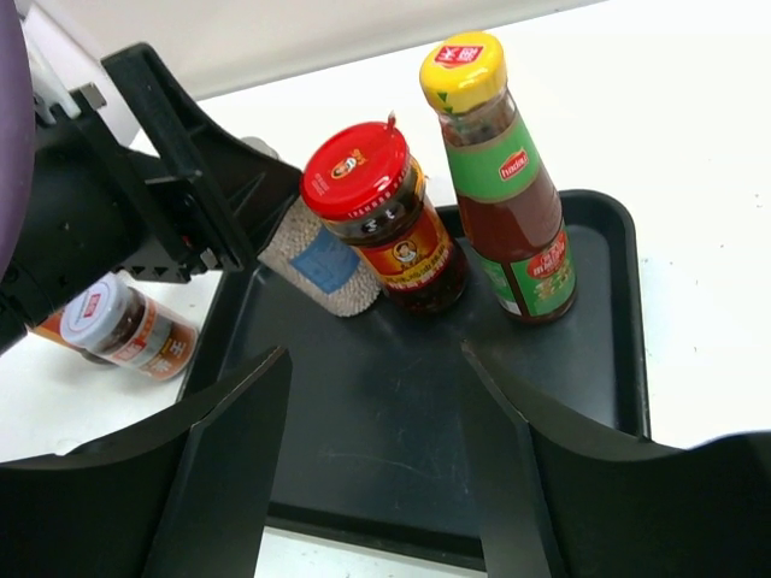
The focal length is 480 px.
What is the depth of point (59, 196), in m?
0.18
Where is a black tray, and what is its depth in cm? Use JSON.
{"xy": [374, 472], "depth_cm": 31.2}
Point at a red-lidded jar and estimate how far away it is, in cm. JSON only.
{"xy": [363, 181], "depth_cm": 24.9}
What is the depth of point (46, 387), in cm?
51.0
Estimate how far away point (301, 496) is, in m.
0.33
